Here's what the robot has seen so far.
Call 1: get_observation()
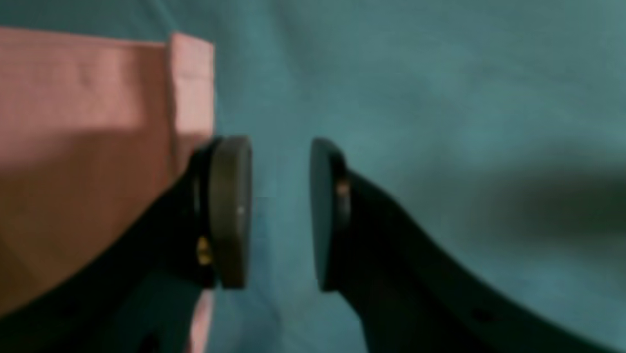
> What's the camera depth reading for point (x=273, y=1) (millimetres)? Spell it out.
one hundred fifty-seven millimetres
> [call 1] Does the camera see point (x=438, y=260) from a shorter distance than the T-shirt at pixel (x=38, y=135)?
yes
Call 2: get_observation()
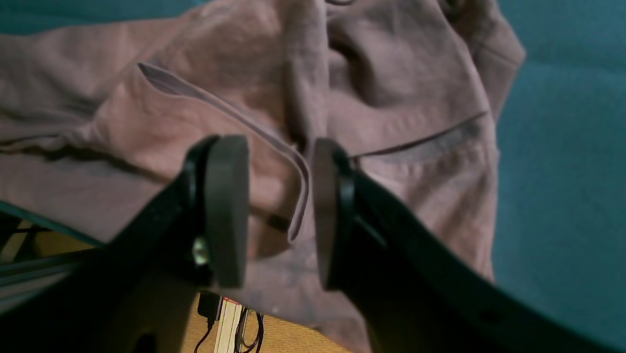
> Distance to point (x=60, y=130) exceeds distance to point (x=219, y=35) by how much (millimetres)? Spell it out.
sixty-seven millimetres
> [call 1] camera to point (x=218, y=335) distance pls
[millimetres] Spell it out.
one hundred sixty-six millimetres
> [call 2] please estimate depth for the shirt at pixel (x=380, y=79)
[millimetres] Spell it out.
one hundred eighty-eight millimetres
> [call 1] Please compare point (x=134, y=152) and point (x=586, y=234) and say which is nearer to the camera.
point (x=134, y=152)
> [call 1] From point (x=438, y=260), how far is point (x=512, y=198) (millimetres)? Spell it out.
one hundred twenty-seven millimetres
